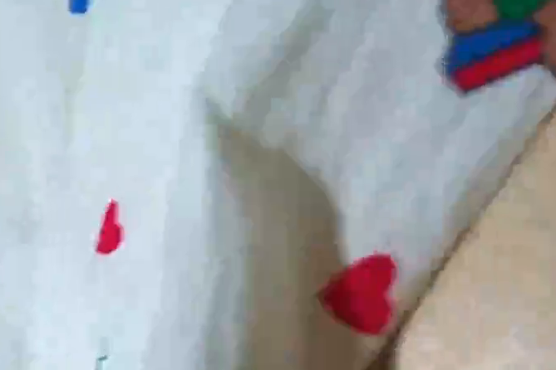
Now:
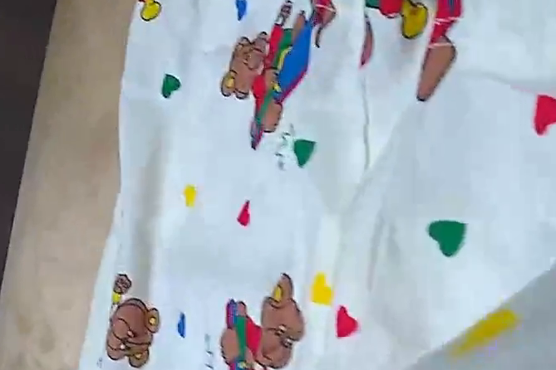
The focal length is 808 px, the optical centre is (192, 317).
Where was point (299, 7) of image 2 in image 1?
out of view
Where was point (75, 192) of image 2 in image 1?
out of view
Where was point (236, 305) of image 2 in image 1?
out of view
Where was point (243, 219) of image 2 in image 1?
out of view
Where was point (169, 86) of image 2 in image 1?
out of view
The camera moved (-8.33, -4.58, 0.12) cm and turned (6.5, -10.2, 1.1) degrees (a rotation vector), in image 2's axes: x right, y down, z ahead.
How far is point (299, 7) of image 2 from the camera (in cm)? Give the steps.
Match in image 1: out of view, so can't triangulate
Depth by eye ≈ 26.3 cm
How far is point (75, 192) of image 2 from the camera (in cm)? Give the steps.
Match in image 1: out of view, so can't triangulate
Depth by eye ≈ 43.4 cm
